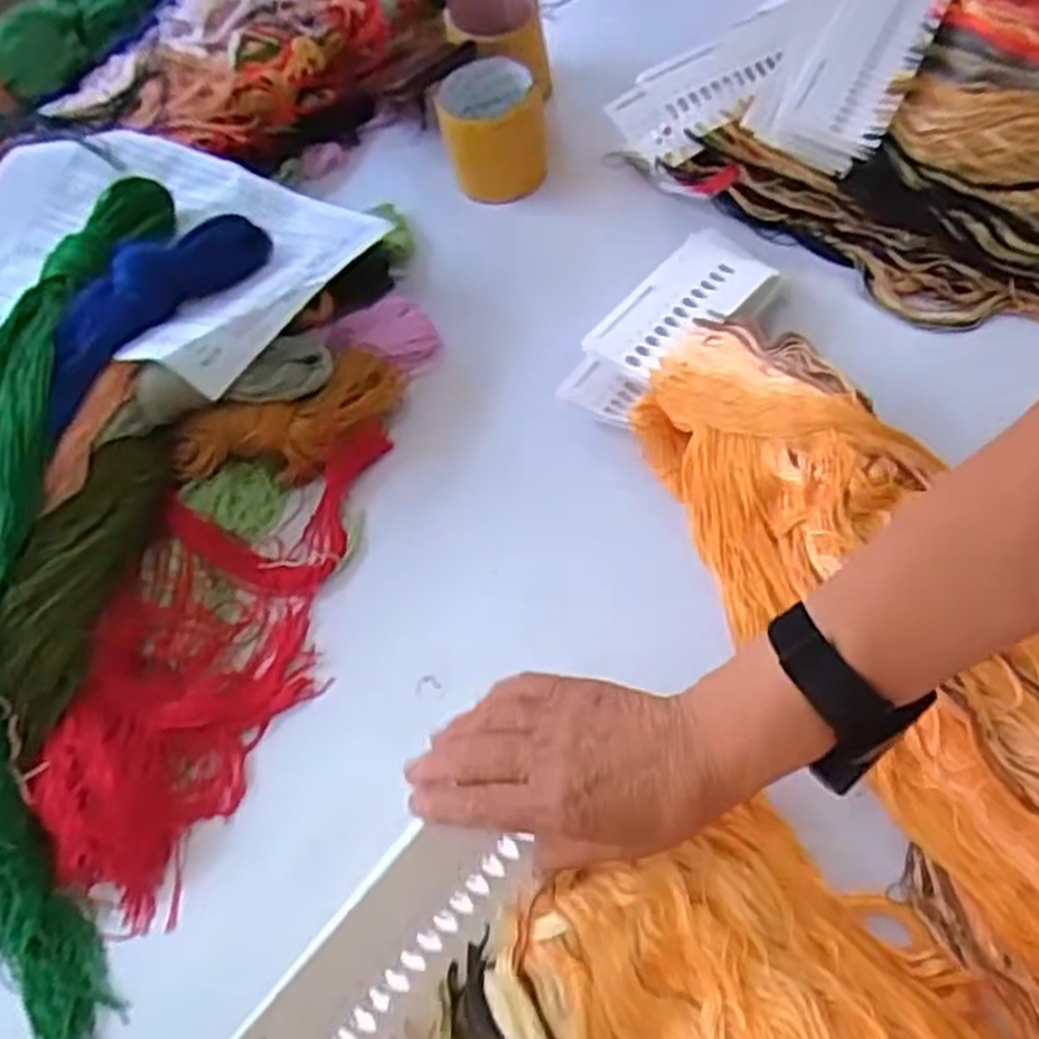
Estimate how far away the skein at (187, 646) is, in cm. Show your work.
Endpoints: (368, 423), (87, 892)
True span ≈ 34.6 cm
Span in pixels = √((368 - 87)² + (892 - 423)²) = 547 px
Focal length ≈ 870 px
Depth = focal length · true span / span in pixels = 870 · 34.6 / 547 = 55.0 cm
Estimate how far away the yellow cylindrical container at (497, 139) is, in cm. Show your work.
Endpoints: (491, 56), (491, 205)
True span ≈ 12.4 cm
Span in pixels = 205 - 56 = 149 px
Depth = focal length · true span / span in pixels = 870 · 12.4 / 149 = 72.4 cm
